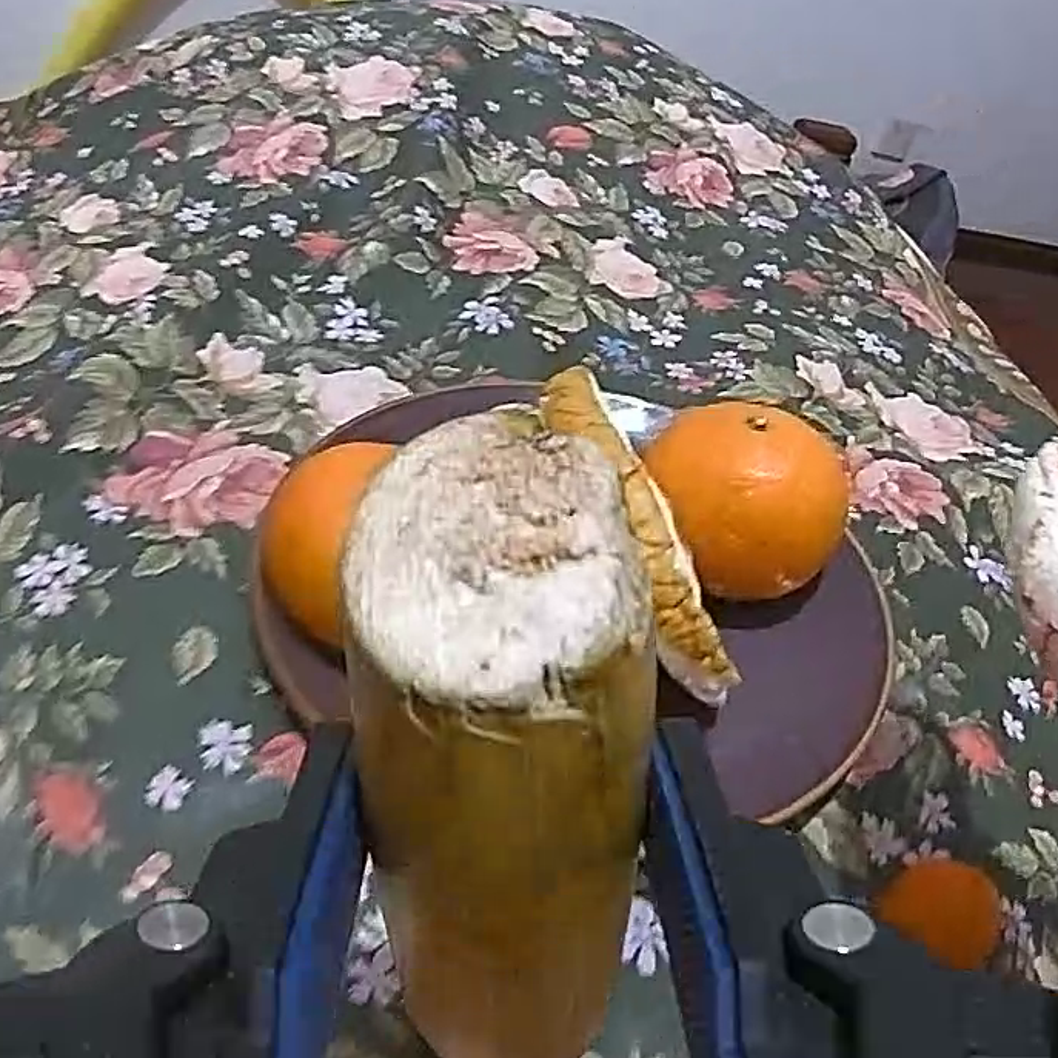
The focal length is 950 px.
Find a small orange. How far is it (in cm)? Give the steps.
Position in the image: (752, 484)
Opposite edges: (716, 403), (802, 584)
Span in the image = √((802 - 716)² + (584 - 403)²) = 200 px
Physical span ≈ 6.2 cm
Depth = focal length · physical span / span in the image = 950 · 6.2 / 200 = 29.4 cm
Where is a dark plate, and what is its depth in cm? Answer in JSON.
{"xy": [812, 658], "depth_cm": 28.0}
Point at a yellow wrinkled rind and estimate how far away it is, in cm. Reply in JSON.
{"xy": [692, 652], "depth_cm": 23.3}
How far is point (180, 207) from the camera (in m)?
0.463
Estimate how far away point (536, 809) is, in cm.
9.6
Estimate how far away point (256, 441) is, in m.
0.329
